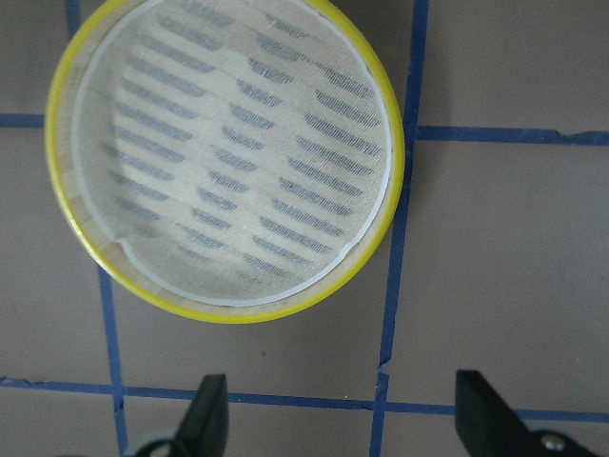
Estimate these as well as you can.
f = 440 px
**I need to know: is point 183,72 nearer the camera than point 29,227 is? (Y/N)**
Y

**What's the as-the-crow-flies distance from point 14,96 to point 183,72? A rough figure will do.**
0.14m

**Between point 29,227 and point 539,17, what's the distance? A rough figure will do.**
0.41m

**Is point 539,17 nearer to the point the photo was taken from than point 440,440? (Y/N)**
Y

